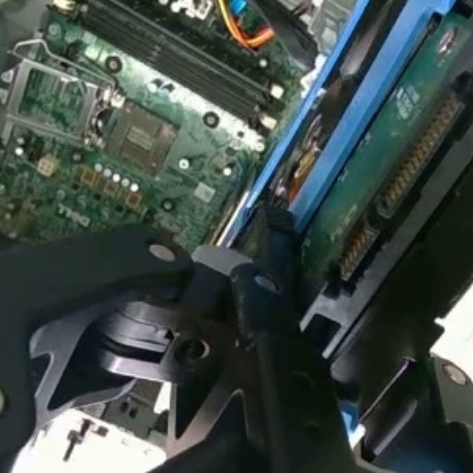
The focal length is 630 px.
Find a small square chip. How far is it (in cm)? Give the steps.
Pixel: (143, 139)
Opposite edges: (115, 123), (168, 151)
Span in the image = √((168 - 115)² + (151 - 123)²) = 60 px
Real span ≈ 4.2 cm
Depth = focal length · real span / span in the image = 630 · 4.2 / 60 = 44.1 cm
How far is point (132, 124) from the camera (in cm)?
44.3
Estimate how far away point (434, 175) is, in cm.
10.9
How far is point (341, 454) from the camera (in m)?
0.080
